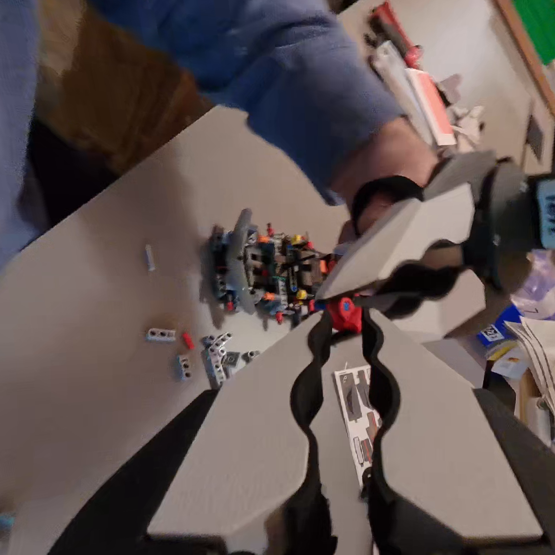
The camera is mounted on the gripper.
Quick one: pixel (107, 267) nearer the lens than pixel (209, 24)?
No
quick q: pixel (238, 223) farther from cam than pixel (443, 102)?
No
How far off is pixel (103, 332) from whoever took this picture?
13.4 inches
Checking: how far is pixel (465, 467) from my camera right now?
2.5 inches
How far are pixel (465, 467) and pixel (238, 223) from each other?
14.6 inches
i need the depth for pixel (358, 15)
31.9 inches
